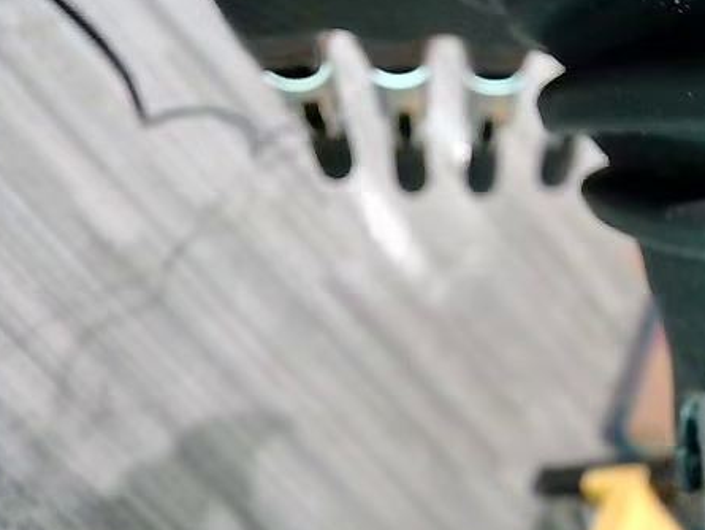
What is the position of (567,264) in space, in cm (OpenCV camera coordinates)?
(48.2, -0.3, 101.3)

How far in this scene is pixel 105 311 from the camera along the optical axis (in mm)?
585

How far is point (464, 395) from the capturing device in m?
0.752

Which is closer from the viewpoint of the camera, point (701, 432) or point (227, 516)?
point (701, 432)

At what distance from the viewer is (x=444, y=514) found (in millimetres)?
659

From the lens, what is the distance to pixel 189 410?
0.581 metres

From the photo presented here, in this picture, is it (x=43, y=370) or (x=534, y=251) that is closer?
(x=43, y=370)

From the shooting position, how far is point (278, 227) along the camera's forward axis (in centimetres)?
72.1

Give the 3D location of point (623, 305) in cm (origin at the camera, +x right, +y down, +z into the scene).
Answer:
(64.2, 9.4, 105.3)

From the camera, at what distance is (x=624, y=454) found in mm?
736

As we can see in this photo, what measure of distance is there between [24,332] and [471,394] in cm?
58.3

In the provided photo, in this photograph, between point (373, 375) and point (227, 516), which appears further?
point (373, 375)

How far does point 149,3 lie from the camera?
779mm

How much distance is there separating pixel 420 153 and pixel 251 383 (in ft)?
1.681

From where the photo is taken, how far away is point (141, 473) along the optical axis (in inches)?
21.23

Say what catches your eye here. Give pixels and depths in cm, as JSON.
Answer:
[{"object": "floor", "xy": [95, 284], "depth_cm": 59.3}]

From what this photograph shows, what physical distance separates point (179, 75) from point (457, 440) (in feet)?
2.219

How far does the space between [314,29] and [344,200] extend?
2.293 ft
